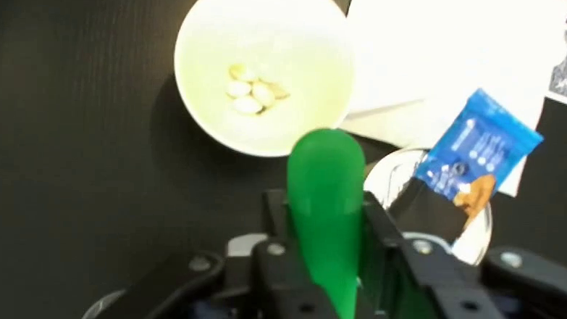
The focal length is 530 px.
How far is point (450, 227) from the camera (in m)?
0.310
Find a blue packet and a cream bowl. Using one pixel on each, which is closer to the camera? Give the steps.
Blue packet: at (480, 145), depth ≈ 31.9 cm
Cream bowl: at (265, 26), depth ≈ 35.7 cm
Depths: 31.9 < 35.7
Closer to the camera: blue packet
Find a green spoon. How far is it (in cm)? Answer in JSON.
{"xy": [326, 170], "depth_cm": 14.7}
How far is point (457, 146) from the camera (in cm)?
32.0
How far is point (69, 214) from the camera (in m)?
0.362
